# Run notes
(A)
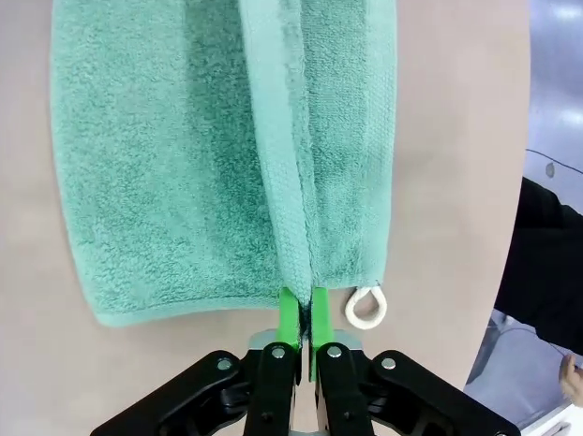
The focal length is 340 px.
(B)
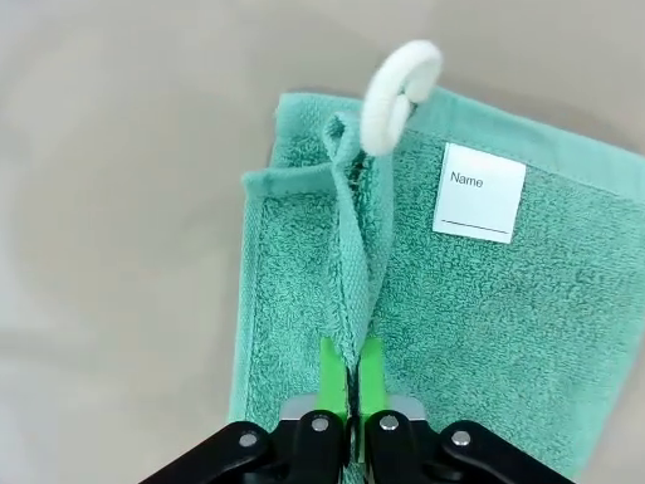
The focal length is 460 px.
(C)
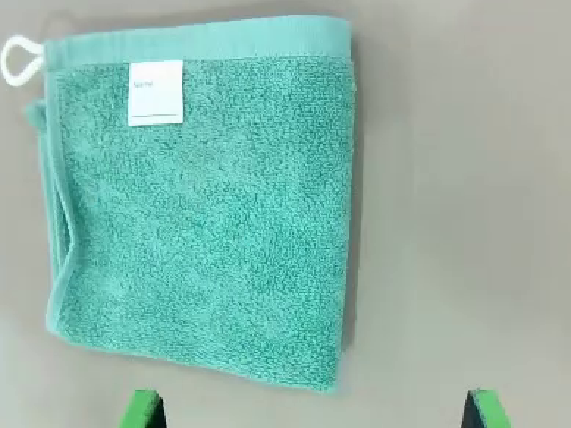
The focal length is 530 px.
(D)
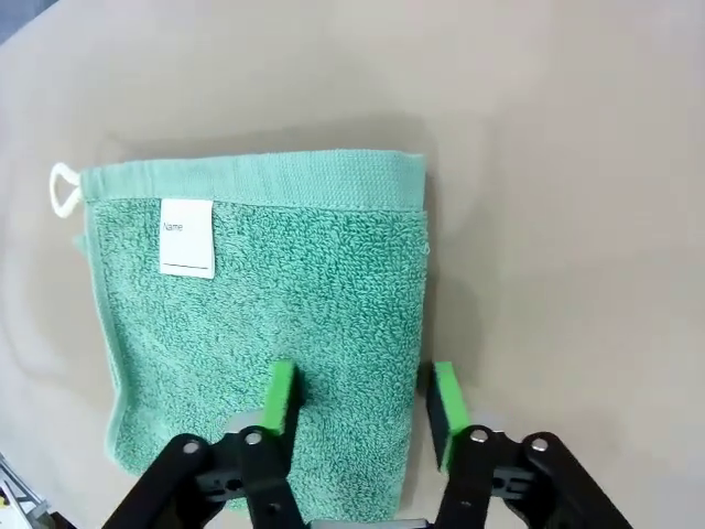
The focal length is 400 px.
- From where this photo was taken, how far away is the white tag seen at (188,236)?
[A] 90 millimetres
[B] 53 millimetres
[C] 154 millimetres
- [C]
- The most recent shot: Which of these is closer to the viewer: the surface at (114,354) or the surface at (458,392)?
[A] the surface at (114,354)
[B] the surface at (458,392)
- [B]
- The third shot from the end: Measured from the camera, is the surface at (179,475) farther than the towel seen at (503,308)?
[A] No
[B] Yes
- [A]
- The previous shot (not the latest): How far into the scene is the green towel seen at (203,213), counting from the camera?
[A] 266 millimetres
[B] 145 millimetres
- [A]
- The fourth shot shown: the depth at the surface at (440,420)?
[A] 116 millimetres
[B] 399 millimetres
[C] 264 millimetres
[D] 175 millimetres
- [A]
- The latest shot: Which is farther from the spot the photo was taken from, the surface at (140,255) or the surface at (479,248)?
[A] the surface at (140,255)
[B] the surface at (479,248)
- [A]
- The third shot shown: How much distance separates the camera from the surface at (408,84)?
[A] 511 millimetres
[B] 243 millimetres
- [B]
